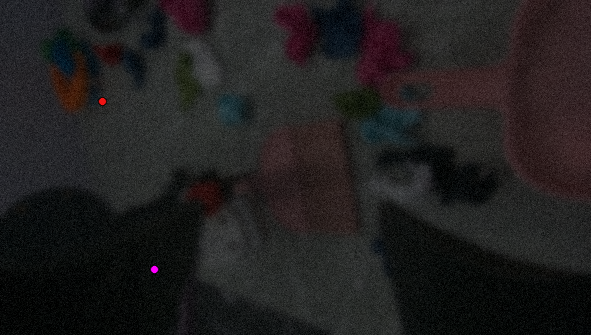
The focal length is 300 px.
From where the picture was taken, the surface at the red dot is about 59.8cm away.
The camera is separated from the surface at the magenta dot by 10.0cm.
